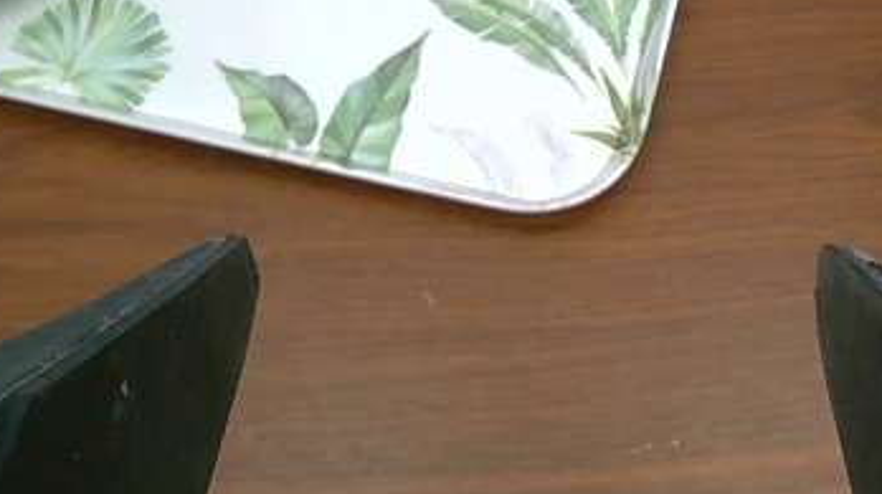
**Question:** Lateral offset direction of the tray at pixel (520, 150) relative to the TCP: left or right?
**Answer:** left

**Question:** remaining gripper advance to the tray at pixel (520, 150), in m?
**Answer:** 0.170

